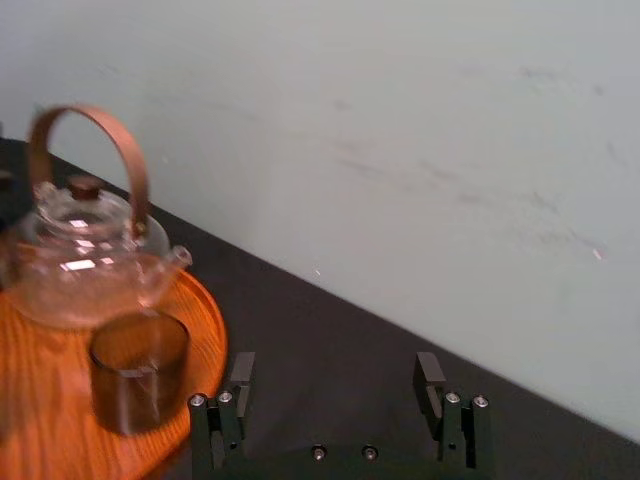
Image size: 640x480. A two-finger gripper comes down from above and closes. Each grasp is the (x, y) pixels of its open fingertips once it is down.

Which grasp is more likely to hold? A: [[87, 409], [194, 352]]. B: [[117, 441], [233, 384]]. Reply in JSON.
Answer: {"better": "A", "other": "slips"}

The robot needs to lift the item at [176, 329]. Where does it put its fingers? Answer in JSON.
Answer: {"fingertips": [[71, 378], [202, 364]]}

